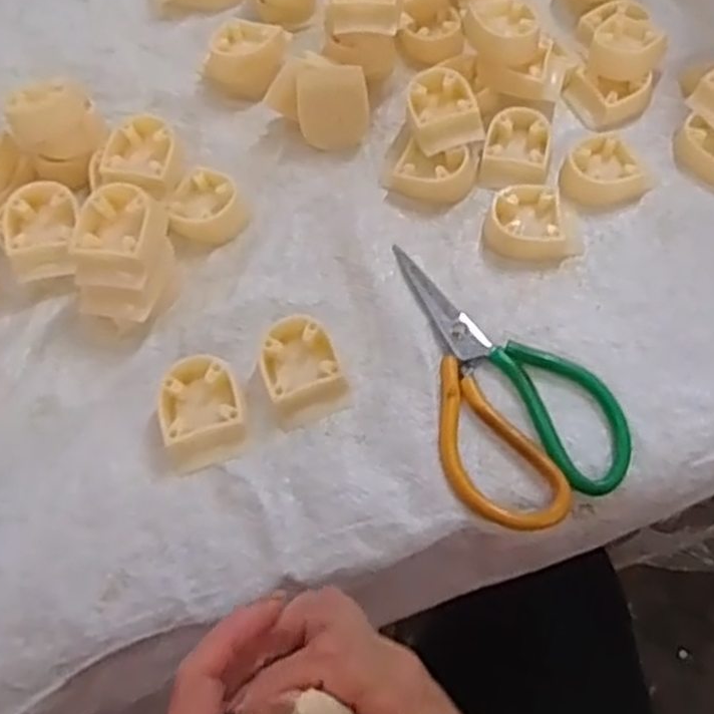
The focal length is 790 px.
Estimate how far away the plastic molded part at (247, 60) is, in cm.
59.9
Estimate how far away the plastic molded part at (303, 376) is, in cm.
46.5
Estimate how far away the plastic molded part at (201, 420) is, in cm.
45.2
